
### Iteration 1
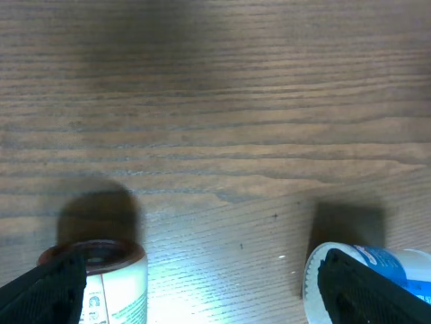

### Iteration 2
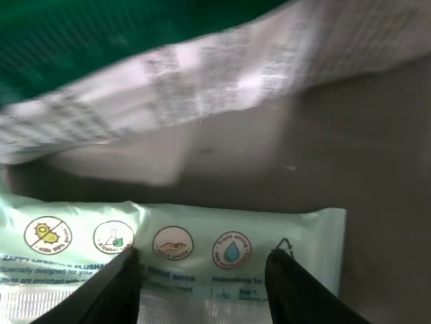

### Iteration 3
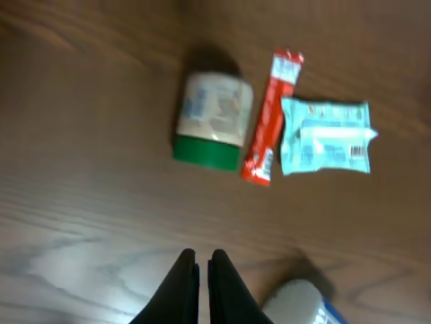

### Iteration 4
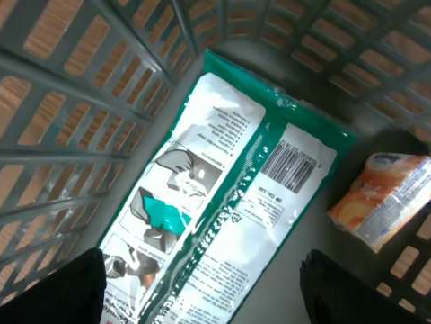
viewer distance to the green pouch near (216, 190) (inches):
9.5
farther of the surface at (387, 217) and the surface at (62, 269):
surface at (387, 217)
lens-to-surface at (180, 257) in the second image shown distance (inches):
3.6
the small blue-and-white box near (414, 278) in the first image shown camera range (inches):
8.0
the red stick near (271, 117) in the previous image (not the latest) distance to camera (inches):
13.1
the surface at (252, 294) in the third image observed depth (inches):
13.7
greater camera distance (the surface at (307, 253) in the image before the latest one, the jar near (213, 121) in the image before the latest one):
surface at (307, 253) in the image before the latest one
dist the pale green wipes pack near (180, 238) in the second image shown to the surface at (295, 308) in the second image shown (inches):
1.6
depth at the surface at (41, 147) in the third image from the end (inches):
3.1
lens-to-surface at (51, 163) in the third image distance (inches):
11.0
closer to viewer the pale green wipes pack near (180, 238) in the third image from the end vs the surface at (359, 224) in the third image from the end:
pale green wipes pack near (180, 238) in the third image from the end
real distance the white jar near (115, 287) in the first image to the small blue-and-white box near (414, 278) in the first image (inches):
7.7
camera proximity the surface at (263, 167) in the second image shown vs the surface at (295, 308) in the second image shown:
surface at (295, 308) in the second image shown
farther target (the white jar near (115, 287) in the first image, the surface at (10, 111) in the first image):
surface at (10, 111) in the first image
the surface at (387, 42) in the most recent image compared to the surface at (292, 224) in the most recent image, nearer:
surface at (387, 42) in the most recent image
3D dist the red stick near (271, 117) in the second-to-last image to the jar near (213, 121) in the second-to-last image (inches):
4.0
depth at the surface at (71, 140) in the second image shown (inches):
3.1
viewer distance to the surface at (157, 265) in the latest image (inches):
9.7
